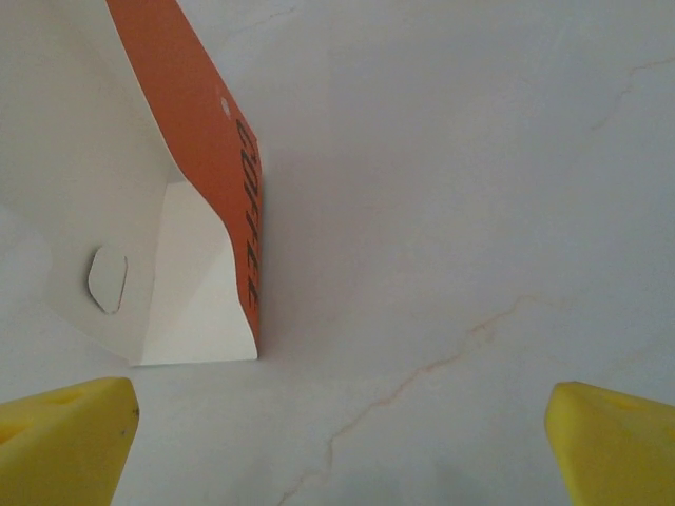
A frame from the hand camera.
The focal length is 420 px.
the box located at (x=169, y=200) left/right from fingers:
Left: 92 mm
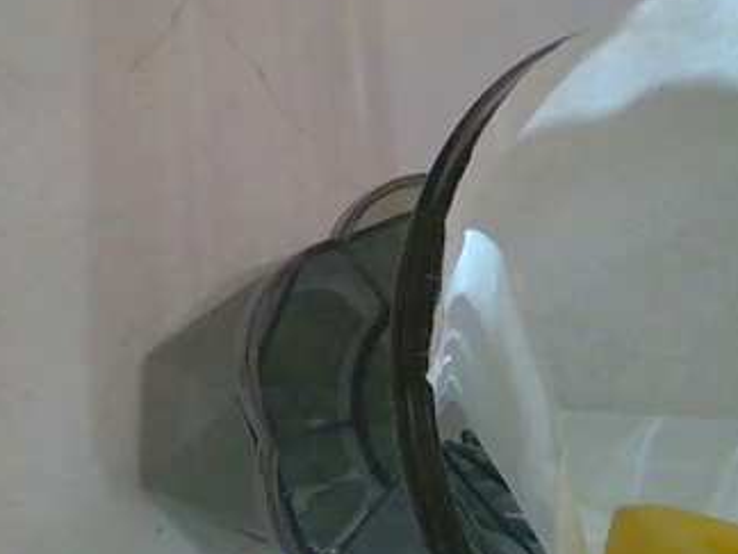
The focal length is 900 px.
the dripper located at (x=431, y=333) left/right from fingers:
Right: 16 mm
